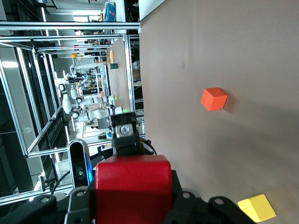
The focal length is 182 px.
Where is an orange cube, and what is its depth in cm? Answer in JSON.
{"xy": [214, 98], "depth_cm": 50.1}
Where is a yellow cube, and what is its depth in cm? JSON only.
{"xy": [254, 207], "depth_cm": 41.5}
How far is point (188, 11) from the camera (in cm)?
64.2
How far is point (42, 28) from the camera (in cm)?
105.0
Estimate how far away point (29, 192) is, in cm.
136.2
